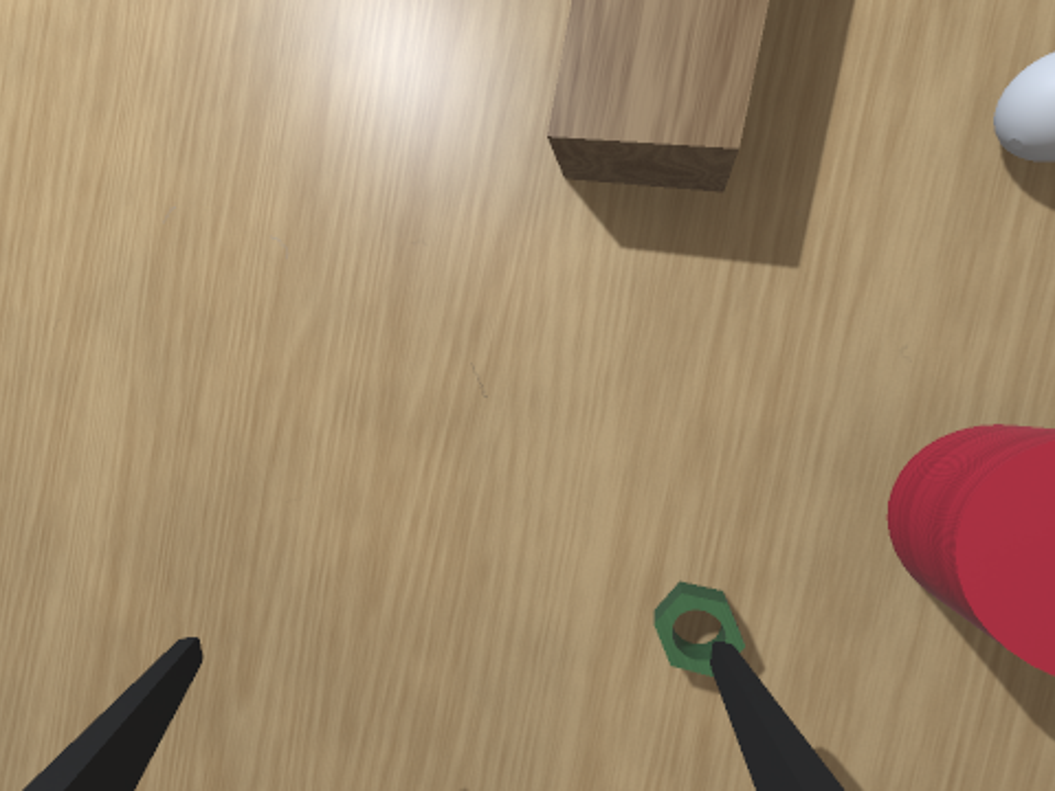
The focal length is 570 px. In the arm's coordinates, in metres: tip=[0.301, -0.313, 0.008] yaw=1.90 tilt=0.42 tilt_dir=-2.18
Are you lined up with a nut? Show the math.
Nut: pixel (682, 647)
Going straight down, the gripper lands at: (517, 568)
Error right in the image ≈ 0.045 m
Error up in the image ≈ -0.016 m
Image right, in the arm's axes = (cos(yaw), sin(yaw)) = (cos(1.90), sin(1.90)) = (-0.323, 0.946)
Image up, in the arm's axes = (-sin(yaw), cos(yaw)) = (-0.946, -0.323)
Move = error right × image right + error up × image up = 0.045 × (-0.323, 0.946) + (-0.016) × (-0.946, -0.323) = (0.001, 0.048) m
New position = tip + move = (0.301, -0.313) + (0.001, 0.048) = (0.302, -0.265) m
Distance to move = √(0.001² + 0.048²) = 0.048 m
Lined up (within 0.02 m)? 0.048 ≥ 0.02, so no
